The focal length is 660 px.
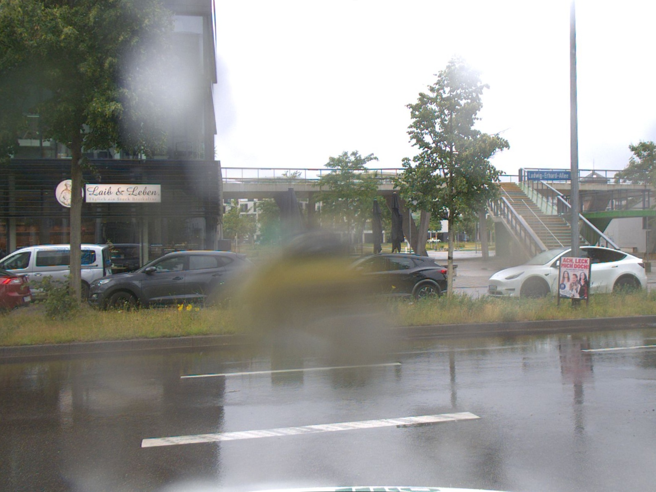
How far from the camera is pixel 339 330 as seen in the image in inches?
486

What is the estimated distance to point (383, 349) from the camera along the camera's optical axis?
41.6 ft

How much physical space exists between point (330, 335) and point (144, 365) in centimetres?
335

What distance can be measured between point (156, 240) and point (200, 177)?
20.5 feet

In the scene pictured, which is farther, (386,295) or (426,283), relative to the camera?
(426,283)

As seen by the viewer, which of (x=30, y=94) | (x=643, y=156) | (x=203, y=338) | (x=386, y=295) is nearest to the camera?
(x=203, y=338)

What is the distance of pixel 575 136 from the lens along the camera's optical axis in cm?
1454

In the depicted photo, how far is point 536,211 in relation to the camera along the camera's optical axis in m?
45.1

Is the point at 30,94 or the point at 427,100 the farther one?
the point at 427,100

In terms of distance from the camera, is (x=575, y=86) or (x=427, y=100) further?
(x=427, y=100)

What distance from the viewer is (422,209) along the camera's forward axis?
53.2 ft

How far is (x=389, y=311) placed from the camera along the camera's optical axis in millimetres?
13325

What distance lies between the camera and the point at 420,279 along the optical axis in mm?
18219

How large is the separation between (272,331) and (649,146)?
76013mm

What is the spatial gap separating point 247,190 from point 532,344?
40911 millimetres

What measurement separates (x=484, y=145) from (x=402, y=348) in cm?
467

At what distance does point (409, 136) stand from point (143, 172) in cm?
1495

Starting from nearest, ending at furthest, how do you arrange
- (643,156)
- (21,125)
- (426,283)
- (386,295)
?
(21,125) < (386,295) < (426,283) < (643,156)

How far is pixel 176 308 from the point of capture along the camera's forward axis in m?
14.9

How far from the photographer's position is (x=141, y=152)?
16.0m

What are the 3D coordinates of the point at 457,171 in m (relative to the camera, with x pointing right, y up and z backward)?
(3.06, 1.66, -15.47)

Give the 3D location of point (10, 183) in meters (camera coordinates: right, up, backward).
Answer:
(-12.86, 2.42, -27.33)

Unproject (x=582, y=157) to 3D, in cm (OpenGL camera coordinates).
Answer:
(561, 187, -1439)
